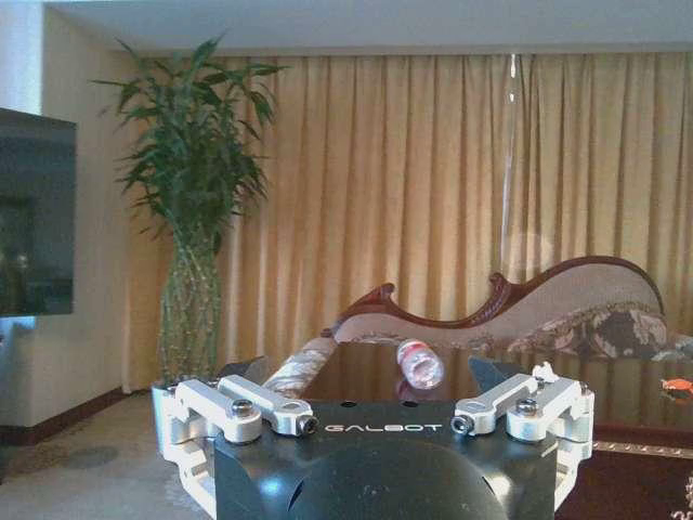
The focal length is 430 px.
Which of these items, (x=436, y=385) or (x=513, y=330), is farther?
(x=513, y=330)

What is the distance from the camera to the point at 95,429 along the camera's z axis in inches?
94.03

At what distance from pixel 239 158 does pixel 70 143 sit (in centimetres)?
79.8

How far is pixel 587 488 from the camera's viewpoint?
0.61m

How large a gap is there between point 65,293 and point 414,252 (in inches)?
76.66

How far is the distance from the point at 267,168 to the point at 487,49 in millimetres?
1563

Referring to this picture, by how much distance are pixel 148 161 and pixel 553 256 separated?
7.868 feet

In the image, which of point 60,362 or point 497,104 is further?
point 497,104

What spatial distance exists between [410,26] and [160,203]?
1641 mm

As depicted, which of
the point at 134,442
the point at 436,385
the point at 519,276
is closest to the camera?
the point at 436,385

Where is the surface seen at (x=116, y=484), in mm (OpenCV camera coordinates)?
(-1023, 966, 1853)

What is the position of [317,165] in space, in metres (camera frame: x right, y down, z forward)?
(-0.204, -0.660, 2.804)

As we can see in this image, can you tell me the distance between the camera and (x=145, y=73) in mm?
2147

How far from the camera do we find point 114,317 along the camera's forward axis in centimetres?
279.6

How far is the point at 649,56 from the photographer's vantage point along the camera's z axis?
2.61 meters

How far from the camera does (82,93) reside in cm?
243.8

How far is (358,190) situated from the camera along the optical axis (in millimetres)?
2778

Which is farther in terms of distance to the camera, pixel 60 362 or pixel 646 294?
pixel 60 362

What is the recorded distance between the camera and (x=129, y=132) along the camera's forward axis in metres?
2.85

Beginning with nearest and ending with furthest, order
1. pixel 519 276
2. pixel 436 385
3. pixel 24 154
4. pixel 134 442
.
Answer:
pixel 436 385, pixel 24 154, pixel 134 442, pixel 519 276

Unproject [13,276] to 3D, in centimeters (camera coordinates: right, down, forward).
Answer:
(-153.7, 5.3, 193.0)

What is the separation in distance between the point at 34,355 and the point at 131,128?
60.46 inches

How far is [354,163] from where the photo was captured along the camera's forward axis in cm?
278.1
